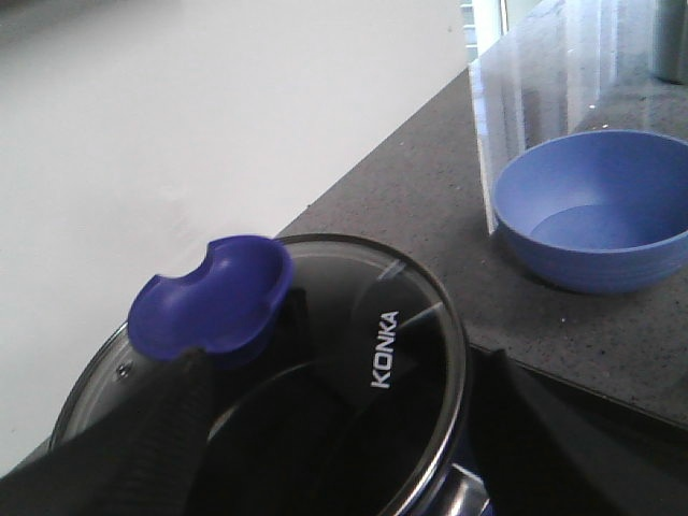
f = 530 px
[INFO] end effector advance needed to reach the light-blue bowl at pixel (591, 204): 33.4 centimetres.
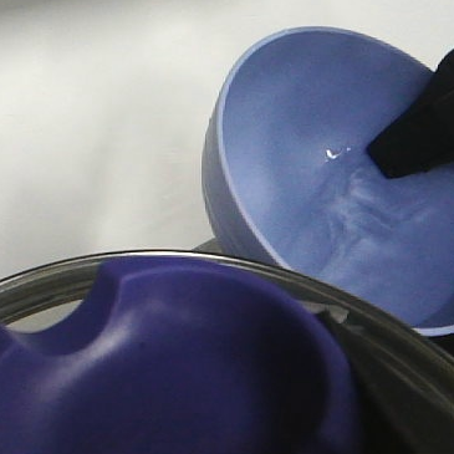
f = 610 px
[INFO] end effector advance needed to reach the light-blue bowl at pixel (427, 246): 18.3 centimetres.
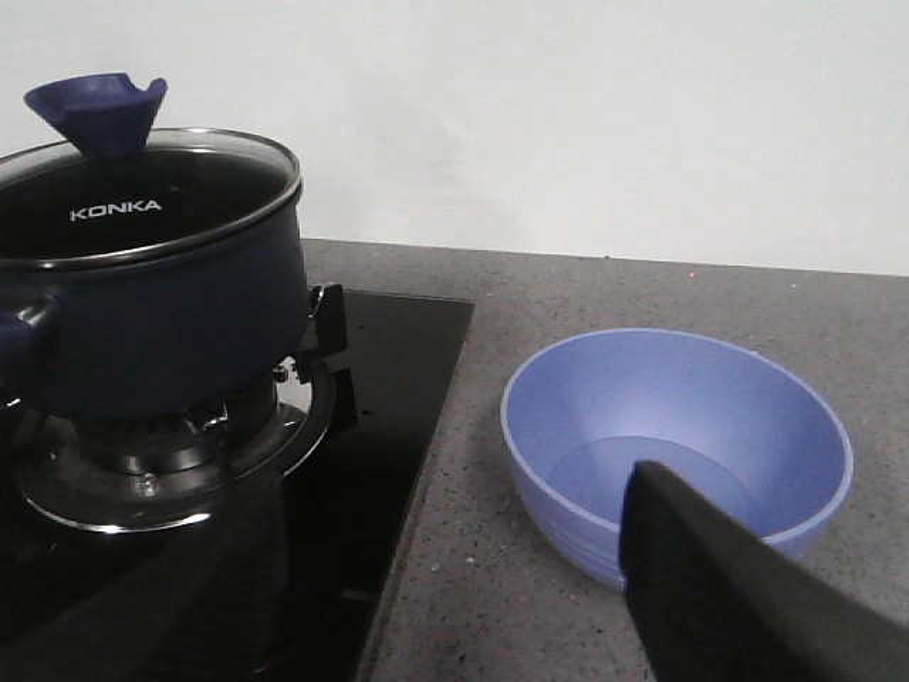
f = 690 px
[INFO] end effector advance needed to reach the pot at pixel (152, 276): 18.1 centimetres.
